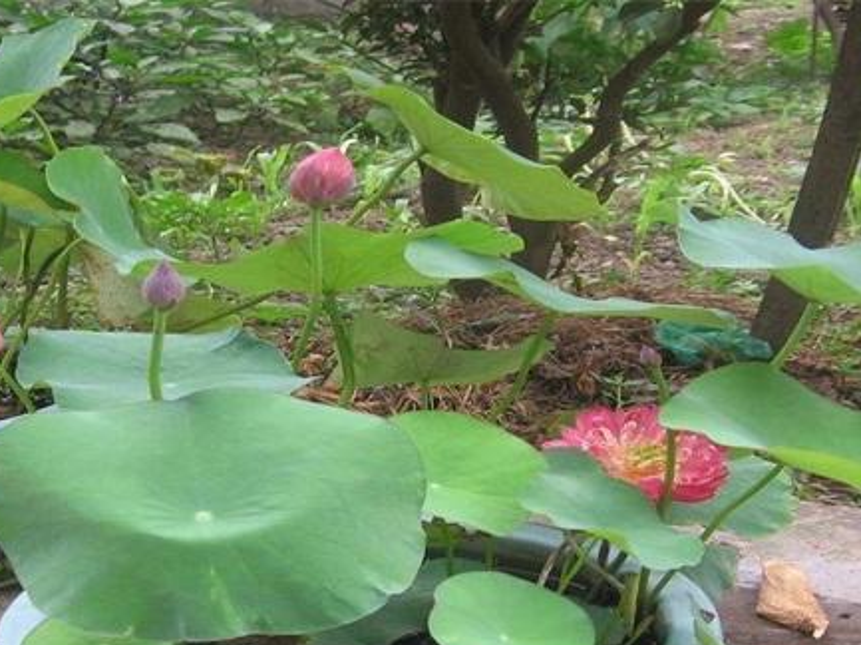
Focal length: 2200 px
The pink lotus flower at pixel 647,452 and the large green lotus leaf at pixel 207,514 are 0.45 m apart.
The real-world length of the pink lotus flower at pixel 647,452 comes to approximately 0.15 m.
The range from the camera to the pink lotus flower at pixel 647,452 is 1.94 m.
